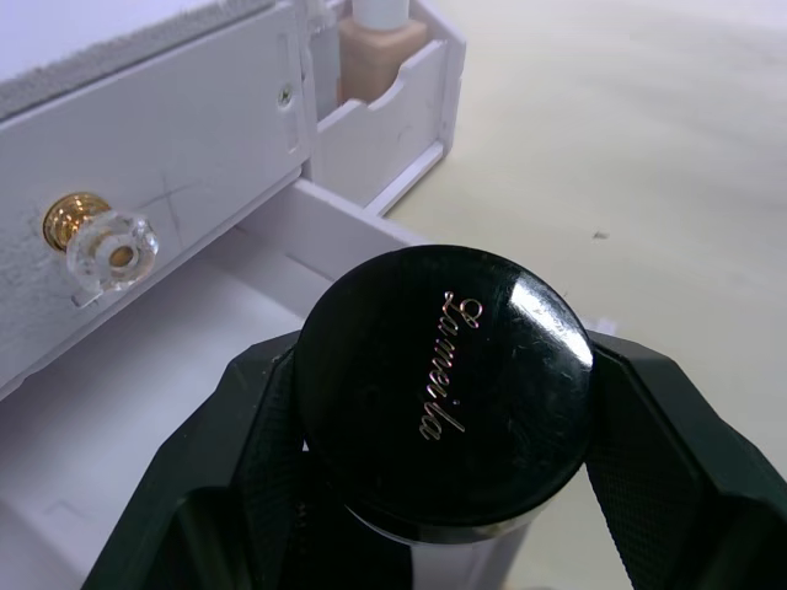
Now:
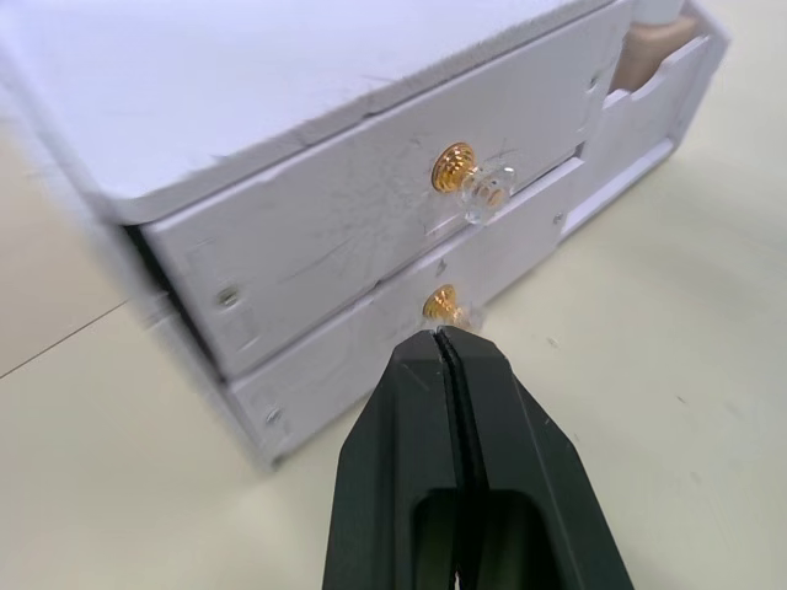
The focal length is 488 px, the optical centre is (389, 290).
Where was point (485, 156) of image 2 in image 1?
[136, 202]
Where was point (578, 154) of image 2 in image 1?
[306, 174]
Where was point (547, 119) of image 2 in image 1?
[222, 146]
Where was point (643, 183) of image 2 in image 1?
[423, 189]
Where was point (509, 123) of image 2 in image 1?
[153, 158]
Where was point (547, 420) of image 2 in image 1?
on the gripper
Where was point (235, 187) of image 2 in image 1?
out of view
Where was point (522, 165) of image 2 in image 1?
[207, 201]
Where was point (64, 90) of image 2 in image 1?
out of view
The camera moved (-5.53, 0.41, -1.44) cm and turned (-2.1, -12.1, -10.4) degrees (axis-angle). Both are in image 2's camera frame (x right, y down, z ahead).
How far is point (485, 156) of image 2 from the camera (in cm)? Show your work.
Match in image 1: (136, 202)
Lens distortion: small
Without the rotation = (136, 202) rotated by (2.1, 12.1, 10.4) degrees = (273, 159)
Disparity in x = 273 - 485 = -212 px
Pixels from centre = 273 - 389 = -116 px
Depth = (focal length × move right - pixels from centre × move ahead) / disparity = (488 × (-5.53) - (-116) × (-1.44)) / (-212) = (-2698.64 - 167.04) / (-212) = -2865.68 / (-212) = 13.5 cm
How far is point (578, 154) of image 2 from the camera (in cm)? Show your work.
Match in image 1: (306, 174)
Lens distortion: small
Without the rotation = (306, 174) rotated by (2.1, 12.1, 10.4) degrees = (433, 152)
Disparity in x = 433 - 578 = -145 px
Pixels from centre = 433 - 389 = 44 px
Depth = (focal length × move right - pixels from centre × move ahead) / disparity = (488 × (-5.53) - 44 × (-1.44)) / (-145) = (-2698.64 - (-63.36)) / (-145) = -2635.28 / (-145) = 18.2 cm
